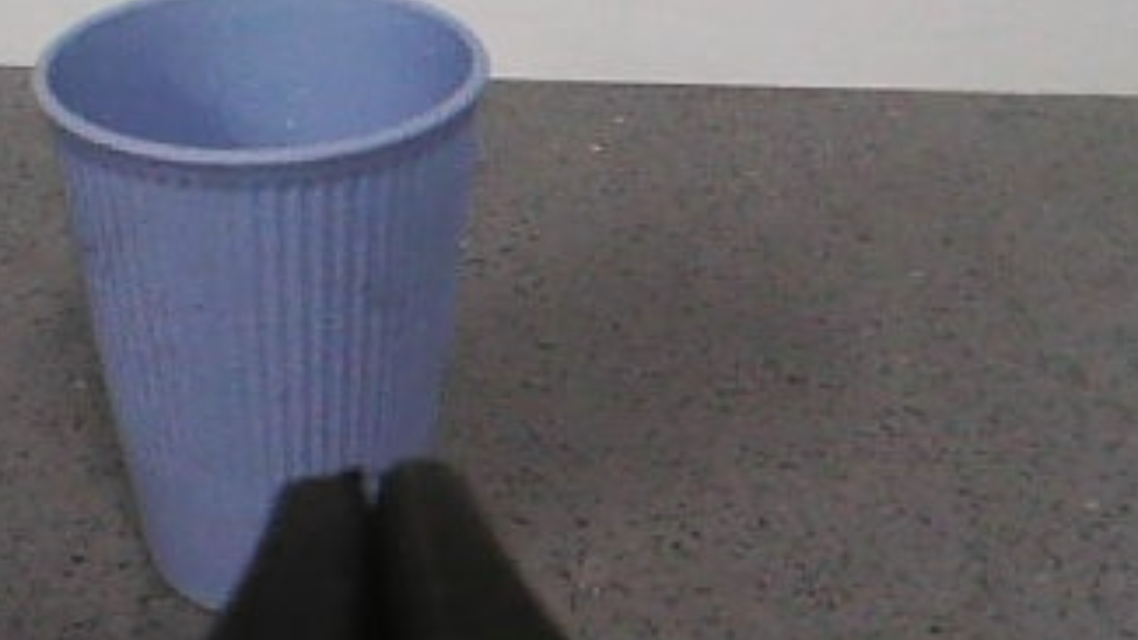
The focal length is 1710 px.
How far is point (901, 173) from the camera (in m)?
0.50
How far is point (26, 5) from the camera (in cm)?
57.9
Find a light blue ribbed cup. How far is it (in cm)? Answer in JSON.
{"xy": [243, 358], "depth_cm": 29.2}
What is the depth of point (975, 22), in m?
0.54
